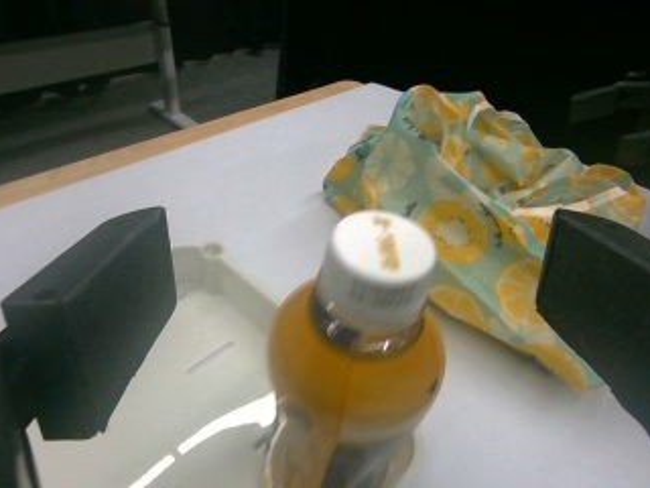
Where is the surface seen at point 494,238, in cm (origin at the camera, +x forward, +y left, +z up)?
(28.3, -10.9, 0.3)

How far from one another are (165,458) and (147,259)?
0.623 ft

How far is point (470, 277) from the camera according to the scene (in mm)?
283

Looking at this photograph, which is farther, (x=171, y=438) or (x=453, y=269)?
(x=453, y=269)

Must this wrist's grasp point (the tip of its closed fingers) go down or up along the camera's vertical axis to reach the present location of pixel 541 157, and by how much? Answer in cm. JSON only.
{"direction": "up", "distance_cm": 7.0}

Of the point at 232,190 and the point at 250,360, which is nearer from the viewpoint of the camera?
the point at 250,360

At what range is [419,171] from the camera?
306 millimetres

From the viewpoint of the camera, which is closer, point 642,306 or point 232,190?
point 642,306

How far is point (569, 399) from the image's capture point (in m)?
0.284

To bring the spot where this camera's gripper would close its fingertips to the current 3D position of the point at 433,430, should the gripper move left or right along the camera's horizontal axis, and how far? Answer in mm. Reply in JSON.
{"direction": "right", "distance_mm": 59}

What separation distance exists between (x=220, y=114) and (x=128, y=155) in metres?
1.611

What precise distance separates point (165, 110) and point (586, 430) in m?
1.960

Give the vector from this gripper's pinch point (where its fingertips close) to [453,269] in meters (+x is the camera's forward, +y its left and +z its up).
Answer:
(0.178, -0.078, -0.021)

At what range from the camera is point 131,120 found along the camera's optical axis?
189.4 centimetres

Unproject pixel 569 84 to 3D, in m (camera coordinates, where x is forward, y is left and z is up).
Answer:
(1.131, -0.636, 0.414)

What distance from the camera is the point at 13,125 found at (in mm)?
1768

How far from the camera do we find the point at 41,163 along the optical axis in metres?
1.588

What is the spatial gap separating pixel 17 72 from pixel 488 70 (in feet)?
4.888

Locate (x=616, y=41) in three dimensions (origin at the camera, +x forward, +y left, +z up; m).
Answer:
(1.022, -0.686, 0.476)

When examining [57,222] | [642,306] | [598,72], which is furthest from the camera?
[598,72]

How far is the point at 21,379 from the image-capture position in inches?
2.43

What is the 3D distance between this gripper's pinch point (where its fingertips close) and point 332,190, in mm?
307

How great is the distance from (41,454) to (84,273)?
21.9 centimetres

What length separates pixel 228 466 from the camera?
0.232 meters

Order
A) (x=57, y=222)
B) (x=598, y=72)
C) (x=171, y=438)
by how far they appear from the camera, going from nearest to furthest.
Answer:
(x=171, y=438) < (x=57, y=222) < (x=598, y=72)

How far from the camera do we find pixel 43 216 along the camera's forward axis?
0.373 m

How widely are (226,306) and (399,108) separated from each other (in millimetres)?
188
